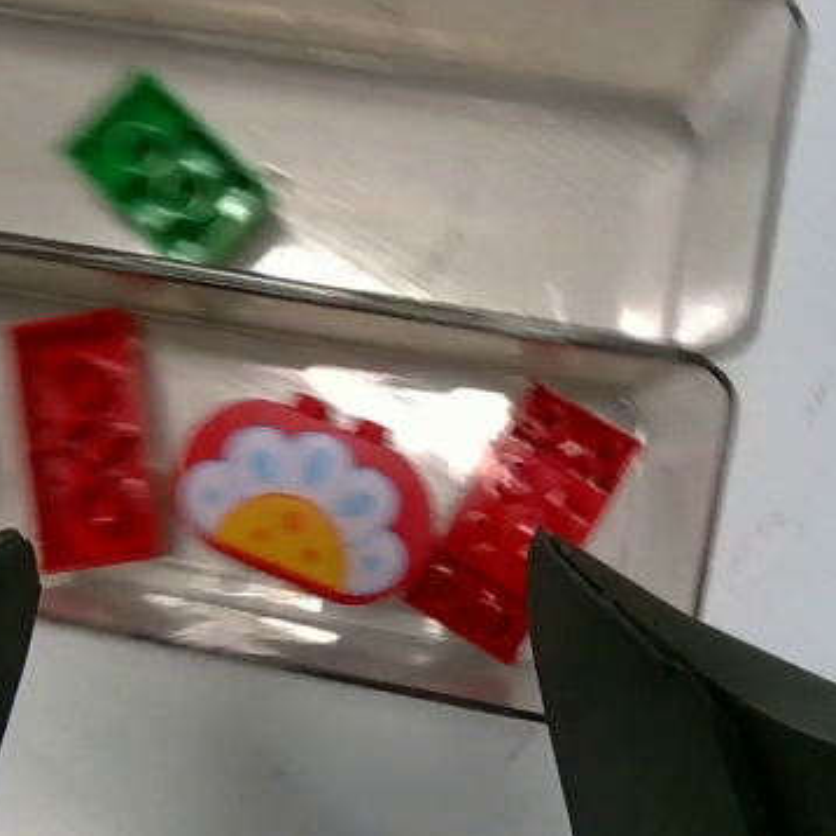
how much to nudge the hand left or right for the containers at <750, 159>
Options: left by 10.4cm | right by 10.4cm
Answer: right by 10.4cm
how far forward must the claw go to be level with the containers at <750, 159>
Options: 10.2cm | 2.7cm | 5.3cm | 1.4cm
Answer: 10.2cm
